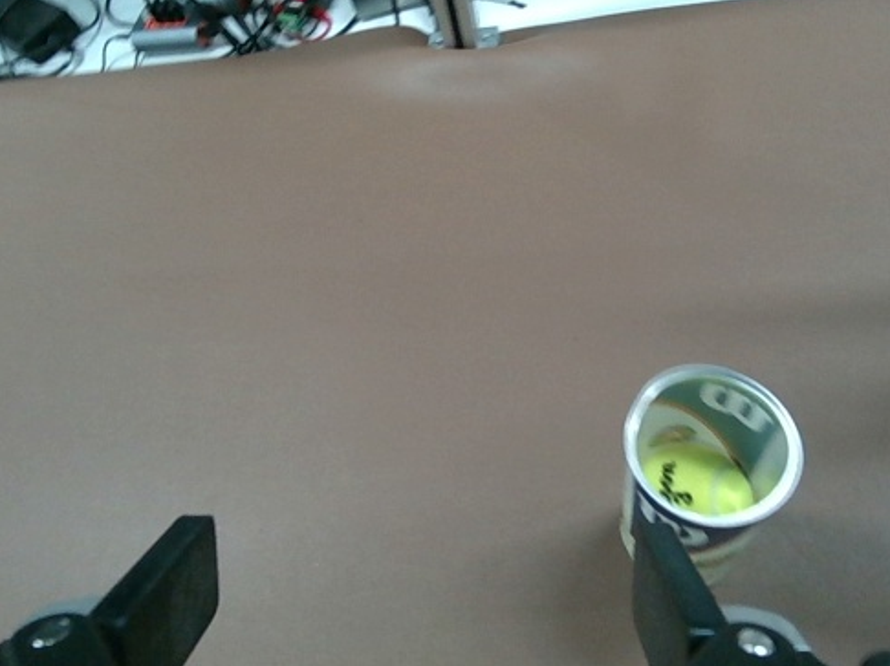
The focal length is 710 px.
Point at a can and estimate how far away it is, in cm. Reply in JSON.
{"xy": [704, 405], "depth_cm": 35.0}
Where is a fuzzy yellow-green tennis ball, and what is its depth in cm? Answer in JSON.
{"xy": [698, 478], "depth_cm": 35.0}
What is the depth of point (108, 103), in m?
0.857
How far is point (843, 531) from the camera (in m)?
0.482
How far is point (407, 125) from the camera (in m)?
0.748
